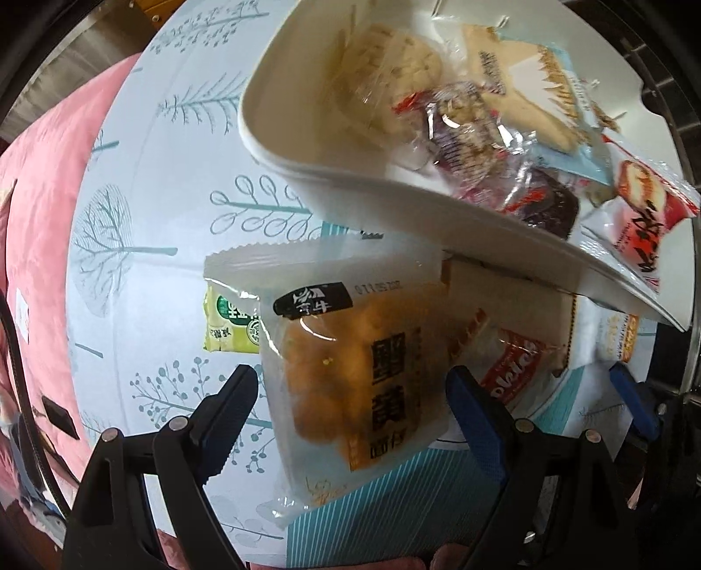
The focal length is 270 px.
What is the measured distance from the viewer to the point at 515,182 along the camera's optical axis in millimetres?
115

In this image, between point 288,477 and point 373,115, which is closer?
point 288,477

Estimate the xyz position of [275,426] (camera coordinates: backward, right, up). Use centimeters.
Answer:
(-8.5, -2.6, -4.6)

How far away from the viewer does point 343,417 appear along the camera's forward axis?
8.9cm

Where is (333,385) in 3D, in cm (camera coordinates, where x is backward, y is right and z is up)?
(-8.6, -0.5, -2.9)

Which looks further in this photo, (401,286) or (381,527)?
(381,527)

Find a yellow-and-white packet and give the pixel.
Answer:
[617, 338]

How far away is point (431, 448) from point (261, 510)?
137mm

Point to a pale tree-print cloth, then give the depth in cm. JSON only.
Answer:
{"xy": [144, 211], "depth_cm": 13.6}

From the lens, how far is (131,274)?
13.8 centimetres

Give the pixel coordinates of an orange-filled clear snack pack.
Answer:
[359, 373]

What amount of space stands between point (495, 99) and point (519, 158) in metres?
0.039

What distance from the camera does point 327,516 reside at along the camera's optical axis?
155 mm

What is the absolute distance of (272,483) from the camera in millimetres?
150

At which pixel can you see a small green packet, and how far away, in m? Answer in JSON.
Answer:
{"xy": [228, 325], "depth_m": 0.127}

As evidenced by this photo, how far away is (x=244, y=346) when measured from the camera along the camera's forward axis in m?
0.131

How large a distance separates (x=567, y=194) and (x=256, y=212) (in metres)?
0.187

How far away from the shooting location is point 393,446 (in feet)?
0.338

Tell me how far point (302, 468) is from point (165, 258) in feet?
0.461

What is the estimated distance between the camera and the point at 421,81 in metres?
0.108

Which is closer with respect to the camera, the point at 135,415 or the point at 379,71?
the point at 379,71

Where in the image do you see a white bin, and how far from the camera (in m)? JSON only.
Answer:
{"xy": [350, 176], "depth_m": 0.054}

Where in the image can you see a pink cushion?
(35,219)
